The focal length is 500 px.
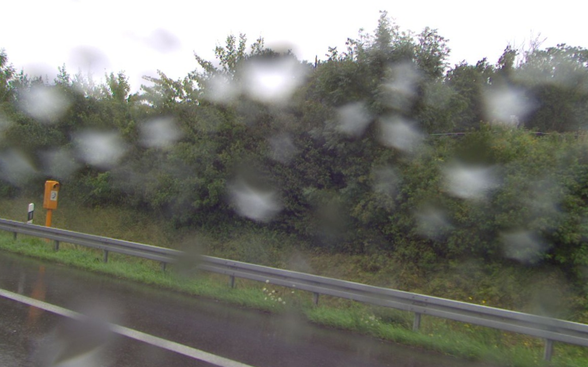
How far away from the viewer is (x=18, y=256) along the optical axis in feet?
43.0

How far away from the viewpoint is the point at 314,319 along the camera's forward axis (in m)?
8.77

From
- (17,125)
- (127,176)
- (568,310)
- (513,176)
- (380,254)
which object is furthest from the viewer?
(17,125)

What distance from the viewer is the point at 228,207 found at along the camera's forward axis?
15168mm

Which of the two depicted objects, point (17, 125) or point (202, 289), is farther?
point (17, 125)

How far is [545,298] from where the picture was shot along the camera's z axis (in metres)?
10.7

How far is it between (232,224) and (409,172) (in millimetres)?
5822

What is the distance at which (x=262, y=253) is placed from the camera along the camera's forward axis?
14030mm

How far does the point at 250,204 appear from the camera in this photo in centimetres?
1545

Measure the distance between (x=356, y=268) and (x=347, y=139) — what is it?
11.2 feet

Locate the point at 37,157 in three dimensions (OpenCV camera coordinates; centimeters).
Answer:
(-1114, -109, 2146)

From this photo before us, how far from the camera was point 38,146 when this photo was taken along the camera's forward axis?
2021 cm

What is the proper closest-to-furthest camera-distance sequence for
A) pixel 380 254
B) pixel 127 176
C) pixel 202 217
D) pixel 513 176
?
pixel 513 176 < pixel 380 254 < pixel 202 217 < pixel 127 176

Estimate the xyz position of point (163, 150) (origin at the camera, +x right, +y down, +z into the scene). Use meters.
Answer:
(-4.57, -1.09, 17.40)

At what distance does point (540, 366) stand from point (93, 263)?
32.7 ft

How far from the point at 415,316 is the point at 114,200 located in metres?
13.5

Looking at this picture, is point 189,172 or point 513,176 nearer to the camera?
point 513,176

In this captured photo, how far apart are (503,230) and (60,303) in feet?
54.1

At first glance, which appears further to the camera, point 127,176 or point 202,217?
point 127,176

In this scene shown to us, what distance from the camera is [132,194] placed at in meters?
18.6

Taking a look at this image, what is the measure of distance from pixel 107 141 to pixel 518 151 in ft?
45.2

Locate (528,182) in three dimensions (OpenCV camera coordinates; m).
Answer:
(5.02, 0.01, 10.92)

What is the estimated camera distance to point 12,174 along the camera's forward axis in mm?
21655
